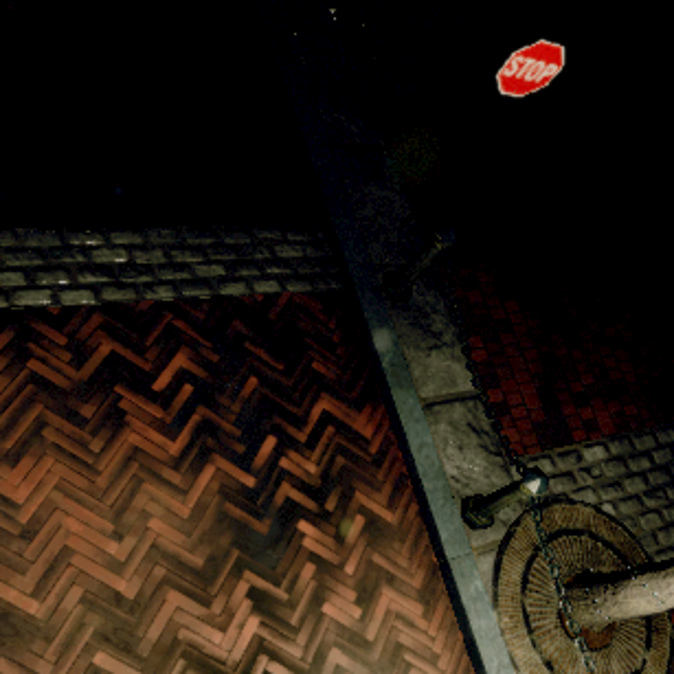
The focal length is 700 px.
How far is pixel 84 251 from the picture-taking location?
5.22 m

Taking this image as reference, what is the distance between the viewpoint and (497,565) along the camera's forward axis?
519cm

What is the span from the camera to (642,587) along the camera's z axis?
4.64 m

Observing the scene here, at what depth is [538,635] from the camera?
504 cm

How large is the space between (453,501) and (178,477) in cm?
209

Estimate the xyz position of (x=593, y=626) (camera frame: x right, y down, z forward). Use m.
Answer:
(2.04, 2.31, 5.20)

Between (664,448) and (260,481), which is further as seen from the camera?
(664,448)

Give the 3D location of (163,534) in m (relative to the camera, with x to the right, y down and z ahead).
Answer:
(-1.12, 1.31, 4.46)

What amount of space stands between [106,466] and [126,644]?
3.73 ft

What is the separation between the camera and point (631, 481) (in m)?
6.19

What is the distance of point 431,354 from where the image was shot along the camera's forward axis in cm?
592

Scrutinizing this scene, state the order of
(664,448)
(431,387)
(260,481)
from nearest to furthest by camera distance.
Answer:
(260,481)
(431,387)
(664,448)

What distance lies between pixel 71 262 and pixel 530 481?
353 centimetres

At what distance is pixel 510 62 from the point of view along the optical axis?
16.2 ft

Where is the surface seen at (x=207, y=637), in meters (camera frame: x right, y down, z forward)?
(-0.82, 1.93, 4.25)

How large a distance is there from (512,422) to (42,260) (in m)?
3.86

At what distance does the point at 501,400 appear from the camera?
19.8 feet

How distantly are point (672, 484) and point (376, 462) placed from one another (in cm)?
308

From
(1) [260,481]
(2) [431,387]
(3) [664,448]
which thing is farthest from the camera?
(3) [664,448]

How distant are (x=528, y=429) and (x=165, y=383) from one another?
3076mm

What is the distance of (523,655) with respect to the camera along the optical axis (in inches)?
193
